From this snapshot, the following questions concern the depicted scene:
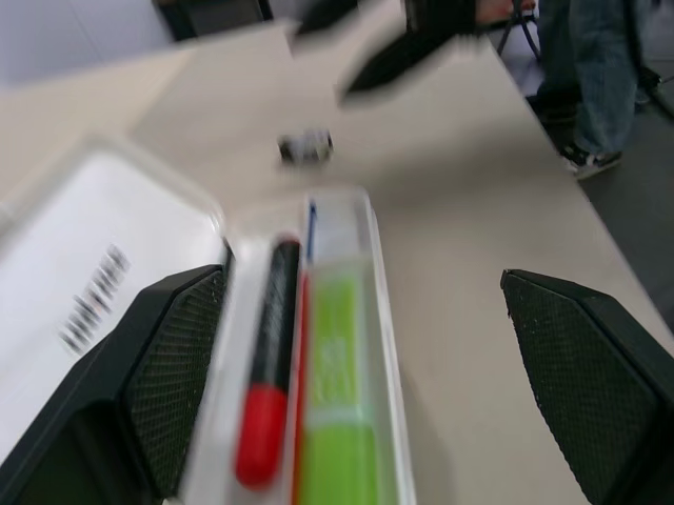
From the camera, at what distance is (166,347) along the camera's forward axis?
68 millimetres

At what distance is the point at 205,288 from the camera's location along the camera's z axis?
0.089 m

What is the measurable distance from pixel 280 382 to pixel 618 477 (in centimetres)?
12.0

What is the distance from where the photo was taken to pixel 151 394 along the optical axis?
0.206 ft

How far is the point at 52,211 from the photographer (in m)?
0.165

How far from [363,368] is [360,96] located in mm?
146

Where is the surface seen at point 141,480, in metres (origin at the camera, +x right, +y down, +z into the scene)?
(-0.030, 0.035, 0.063)

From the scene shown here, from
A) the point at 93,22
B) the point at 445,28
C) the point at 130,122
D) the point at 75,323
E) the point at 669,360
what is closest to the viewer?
the point at 669,360

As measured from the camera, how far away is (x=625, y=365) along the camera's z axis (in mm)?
61

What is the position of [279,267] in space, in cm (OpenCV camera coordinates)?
(-2.6, 0.6, 20.0)

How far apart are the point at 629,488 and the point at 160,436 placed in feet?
0.236

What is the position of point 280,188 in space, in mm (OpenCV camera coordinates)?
(-37, -45, 282)

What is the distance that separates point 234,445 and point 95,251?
0.317 ft

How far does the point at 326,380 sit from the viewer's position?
0.160m

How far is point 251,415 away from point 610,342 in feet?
0.409

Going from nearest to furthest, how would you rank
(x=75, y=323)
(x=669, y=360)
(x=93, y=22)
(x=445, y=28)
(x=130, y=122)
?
(x=669, y=360) → (x=75, y=323) → (x=445, y=28) → (x=130, y=122) → (x=93, y=22)

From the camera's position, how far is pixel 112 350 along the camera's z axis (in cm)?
6.3

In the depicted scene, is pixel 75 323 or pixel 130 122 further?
pixel 130 122

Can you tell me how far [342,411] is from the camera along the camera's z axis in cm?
15.0

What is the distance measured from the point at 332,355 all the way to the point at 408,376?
3.2 centimetres

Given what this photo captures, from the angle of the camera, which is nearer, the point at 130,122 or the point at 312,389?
the point at 312,389

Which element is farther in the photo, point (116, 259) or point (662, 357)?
point (116, 259)

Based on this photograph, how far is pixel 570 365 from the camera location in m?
0.074
